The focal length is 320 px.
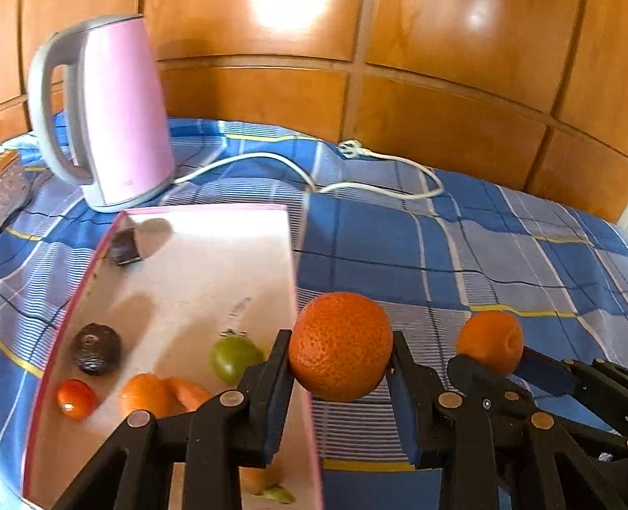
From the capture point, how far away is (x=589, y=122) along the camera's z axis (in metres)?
0.408

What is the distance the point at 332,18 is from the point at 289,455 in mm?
534

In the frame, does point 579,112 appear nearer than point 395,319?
No

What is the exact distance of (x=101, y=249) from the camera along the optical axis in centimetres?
25.2

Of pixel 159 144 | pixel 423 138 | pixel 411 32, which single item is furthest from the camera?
pixel 423 138

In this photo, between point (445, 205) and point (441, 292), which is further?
point (445, 205)

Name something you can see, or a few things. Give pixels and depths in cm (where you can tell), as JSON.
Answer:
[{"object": "carrot", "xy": [191, 394], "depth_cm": 17.2}, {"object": "red tomato", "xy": [75, 398]}, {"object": "green fruit", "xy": [234, 358], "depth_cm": 18.4}, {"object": "dark fruit", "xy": [96, 350], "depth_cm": 17.9}, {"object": "small orange fruit", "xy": [144, 394], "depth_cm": 15.8}, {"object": "pink tray", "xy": [199, 268], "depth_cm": 28.2}]

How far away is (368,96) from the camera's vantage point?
1.520 ft

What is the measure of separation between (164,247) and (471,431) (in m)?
0.313

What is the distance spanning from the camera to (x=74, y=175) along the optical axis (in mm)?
276

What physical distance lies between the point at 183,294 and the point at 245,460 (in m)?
0.217

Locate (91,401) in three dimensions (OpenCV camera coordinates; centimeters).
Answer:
(-15.5, 9.9, 15.8)

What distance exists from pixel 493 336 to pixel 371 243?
0.208 m

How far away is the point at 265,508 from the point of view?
0.136 metres

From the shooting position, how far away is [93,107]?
0.841 feet

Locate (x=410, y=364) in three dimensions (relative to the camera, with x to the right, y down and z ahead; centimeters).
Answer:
(3.0, 3.5, 9.3)

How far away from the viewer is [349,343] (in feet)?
0.314

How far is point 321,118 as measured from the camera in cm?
49.3
